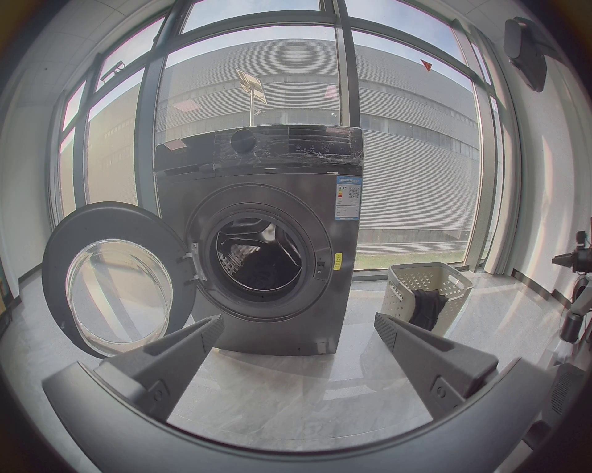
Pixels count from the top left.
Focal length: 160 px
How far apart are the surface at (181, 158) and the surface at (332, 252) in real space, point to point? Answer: Around 49.0 cm.
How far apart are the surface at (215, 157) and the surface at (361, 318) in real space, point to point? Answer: Around 98.4 cm.
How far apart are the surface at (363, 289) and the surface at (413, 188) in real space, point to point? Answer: Around 82.1 cm.
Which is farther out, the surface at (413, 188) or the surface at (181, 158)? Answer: It's the surface at (413, 188).
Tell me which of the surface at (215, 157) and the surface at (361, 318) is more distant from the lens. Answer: That would be the surface at (361, 318).
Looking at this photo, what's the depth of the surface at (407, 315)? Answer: 48.5 cm or so.
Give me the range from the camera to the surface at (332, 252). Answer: 43.7 cm, roughly.
